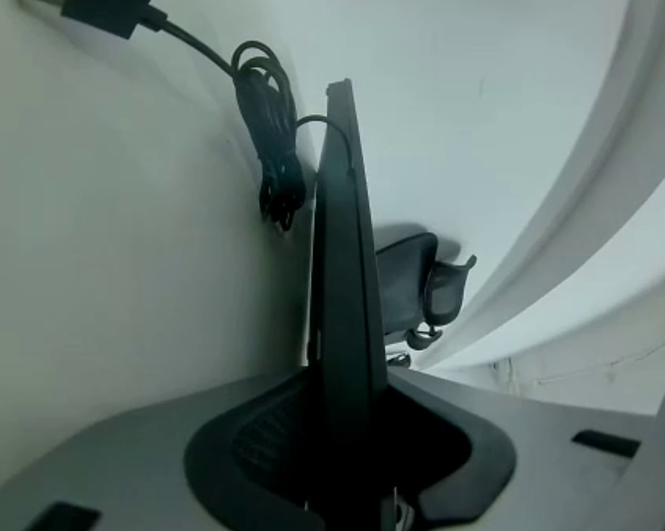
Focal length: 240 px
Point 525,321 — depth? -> 108.3 cm
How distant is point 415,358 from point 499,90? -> 348.6 cm
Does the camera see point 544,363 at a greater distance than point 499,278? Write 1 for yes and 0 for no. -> 1
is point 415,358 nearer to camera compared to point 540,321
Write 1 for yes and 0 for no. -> 0
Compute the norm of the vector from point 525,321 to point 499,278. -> 40.8 cm
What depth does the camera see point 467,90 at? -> 31.9 cm
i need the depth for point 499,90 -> 30.6 cm
